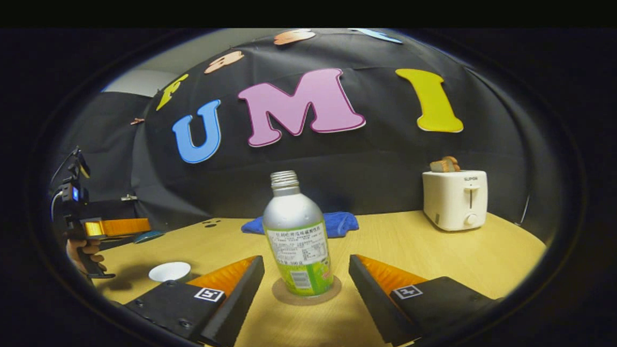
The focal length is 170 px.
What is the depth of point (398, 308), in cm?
6.0
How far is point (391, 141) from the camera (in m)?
0.403
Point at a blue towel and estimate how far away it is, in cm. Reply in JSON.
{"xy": [338, 221], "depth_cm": 45.4}
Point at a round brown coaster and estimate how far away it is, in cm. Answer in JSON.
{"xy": [330, 293], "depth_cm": 20.9}
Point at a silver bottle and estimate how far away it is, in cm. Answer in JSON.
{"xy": [299, 240], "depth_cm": 17.8}
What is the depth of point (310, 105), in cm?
41.8
